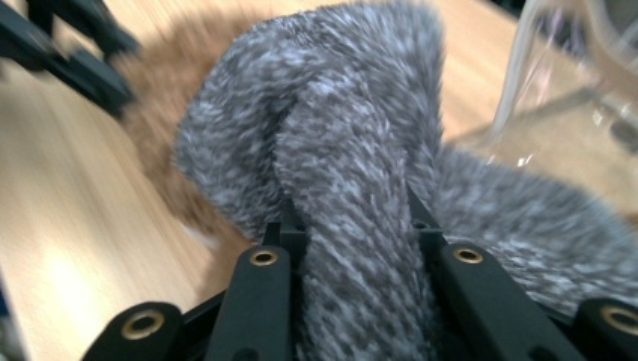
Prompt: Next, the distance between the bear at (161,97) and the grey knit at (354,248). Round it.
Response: 6 in

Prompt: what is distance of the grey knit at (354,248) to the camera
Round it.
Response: 3 in

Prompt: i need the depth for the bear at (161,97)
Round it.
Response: 7 in

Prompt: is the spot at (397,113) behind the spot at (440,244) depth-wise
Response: yes

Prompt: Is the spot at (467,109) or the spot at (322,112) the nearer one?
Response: the spot at (322,112)

